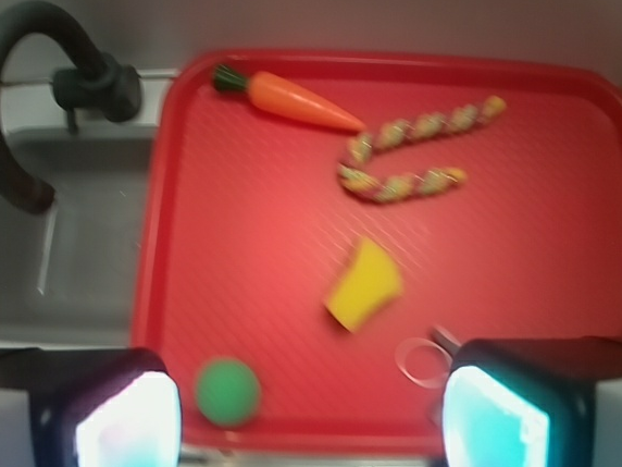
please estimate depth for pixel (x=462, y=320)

12.3 inches

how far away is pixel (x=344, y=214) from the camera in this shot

13.0 inches

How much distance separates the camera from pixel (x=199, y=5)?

12.7 inches

